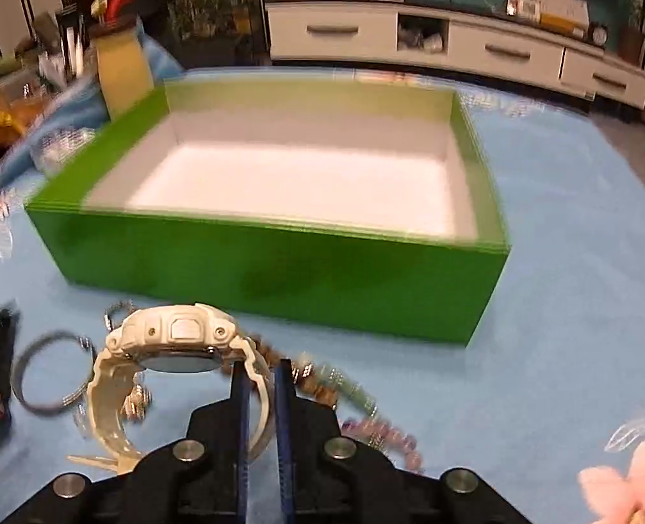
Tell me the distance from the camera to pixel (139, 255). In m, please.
Roughly 0.204 m.

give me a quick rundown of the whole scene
A gripper is reaching over a table with a light blue cloth, with a white watch and some bracelets right by its jaws. Behind them is an open, empty green box with a white interior. There's clutter at the left edge and a white cabinet with drawers in the background.

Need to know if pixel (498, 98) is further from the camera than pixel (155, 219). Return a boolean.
True

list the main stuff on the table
green box, white watch, beaded bracelets, silver-coloured bangle, pink flower

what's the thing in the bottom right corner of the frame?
It's a pale pink flower, likely artificial, only partly in view.

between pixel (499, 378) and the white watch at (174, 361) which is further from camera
Pixel (499, 378).

